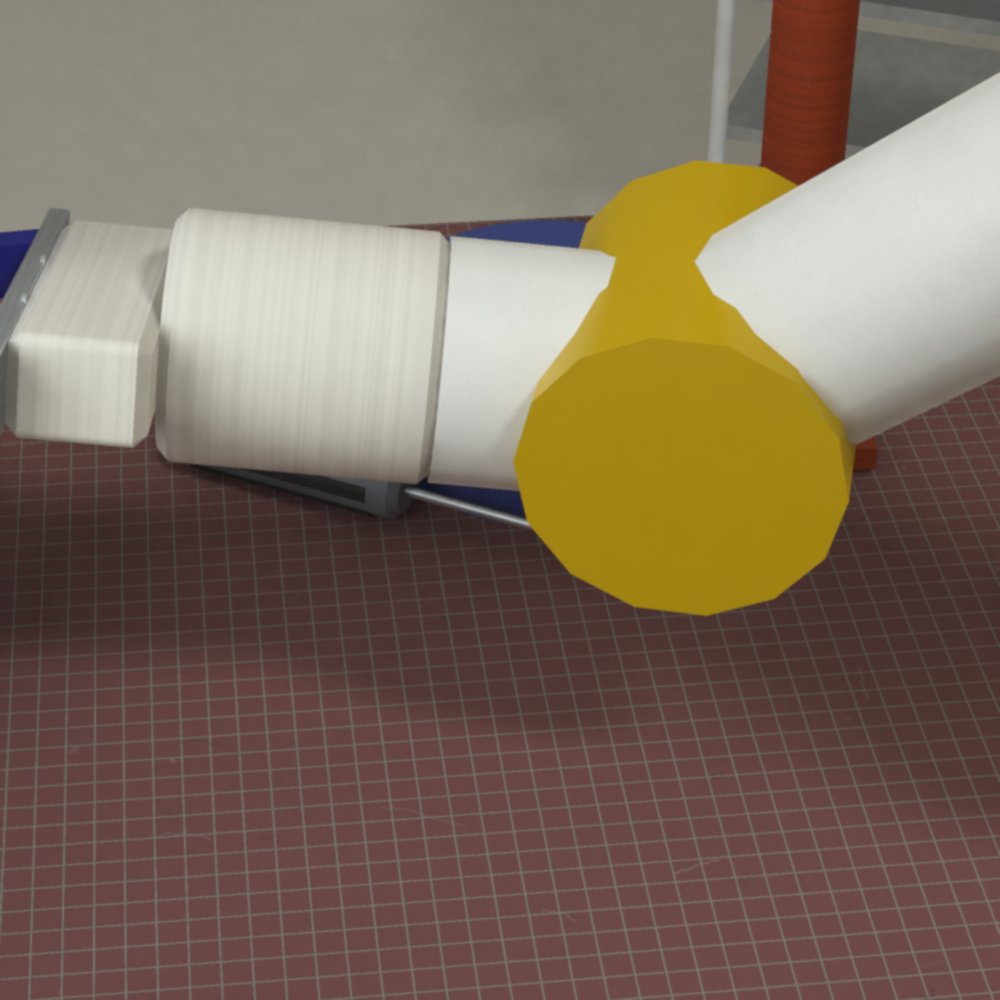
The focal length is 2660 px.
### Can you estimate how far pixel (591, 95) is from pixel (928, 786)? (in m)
2.33 m.

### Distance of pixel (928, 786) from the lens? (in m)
0.74 m.

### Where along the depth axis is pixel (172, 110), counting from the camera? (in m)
2.97 m.

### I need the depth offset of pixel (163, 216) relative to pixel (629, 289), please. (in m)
2.10 m.

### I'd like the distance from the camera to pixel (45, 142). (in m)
2.90 m.

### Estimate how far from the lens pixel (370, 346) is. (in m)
0.67 m.

